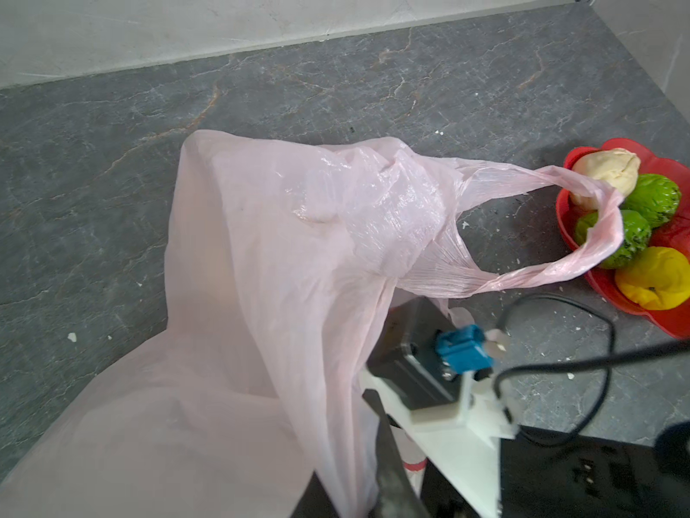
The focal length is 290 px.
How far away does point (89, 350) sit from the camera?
1.000 feet

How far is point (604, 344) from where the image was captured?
0.346 metres

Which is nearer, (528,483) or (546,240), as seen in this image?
(528,483)

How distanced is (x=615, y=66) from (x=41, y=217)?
0.925m

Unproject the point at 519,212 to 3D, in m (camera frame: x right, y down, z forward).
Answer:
(0.246, -0.061, 0.393)

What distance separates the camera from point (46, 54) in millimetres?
390

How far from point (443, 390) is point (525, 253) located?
321 millimetres

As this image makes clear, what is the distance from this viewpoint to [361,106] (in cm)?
42.7

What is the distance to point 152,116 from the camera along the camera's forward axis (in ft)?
1.287

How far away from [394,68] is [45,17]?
1.502 feet

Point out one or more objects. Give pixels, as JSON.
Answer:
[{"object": "bag", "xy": [259, 269]}]

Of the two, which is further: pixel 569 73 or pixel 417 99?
pixel 569 73

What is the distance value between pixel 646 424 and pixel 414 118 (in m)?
0.459

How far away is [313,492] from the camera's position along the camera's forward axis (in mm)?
66

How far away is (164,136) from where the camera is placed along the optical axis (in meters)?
0.385

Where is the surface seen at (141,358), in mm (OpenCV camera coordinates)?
(-200, 91, 302)

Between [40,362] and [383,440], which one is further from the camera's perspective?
[40,362]

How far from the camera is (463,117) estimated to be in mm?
438
